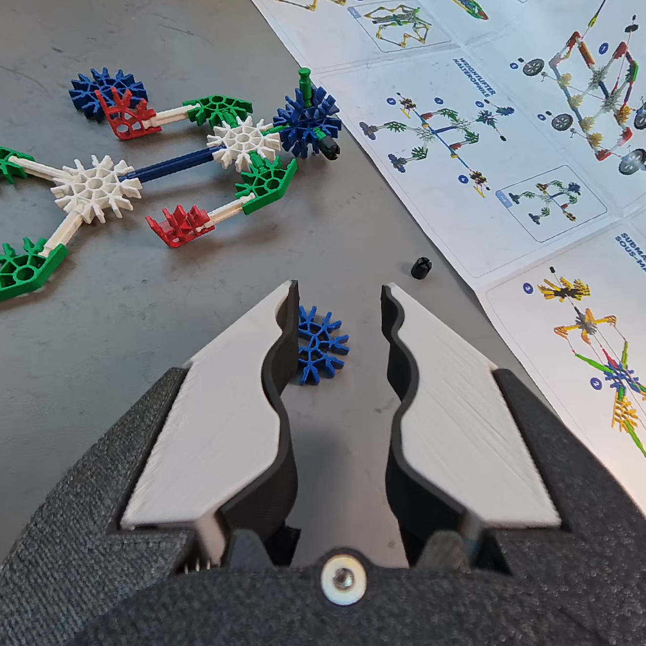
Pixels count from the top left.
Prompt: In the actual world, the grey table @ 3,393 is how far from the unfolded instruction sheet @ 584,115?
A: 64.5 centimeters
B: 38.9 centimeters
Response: B

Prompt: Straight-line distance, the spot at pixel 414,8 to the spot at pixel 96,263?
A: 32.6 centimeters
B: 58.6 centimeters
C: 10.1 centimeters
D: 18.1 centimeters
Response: A

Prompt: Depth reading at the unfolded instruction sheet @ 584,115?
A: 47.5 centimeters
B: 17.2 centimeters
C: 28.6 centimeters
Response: C

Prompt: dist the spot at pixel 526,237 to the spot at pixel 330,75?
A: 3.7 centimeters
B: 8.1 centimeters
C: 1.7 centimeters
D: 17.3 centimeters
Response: D

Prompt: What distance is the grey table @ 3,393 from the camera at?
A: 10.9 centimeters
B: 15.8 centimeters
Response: B

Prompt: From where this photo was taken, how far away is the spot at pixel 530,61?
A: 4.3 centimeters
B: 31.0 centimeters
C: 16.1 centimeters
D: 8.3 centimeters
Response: B

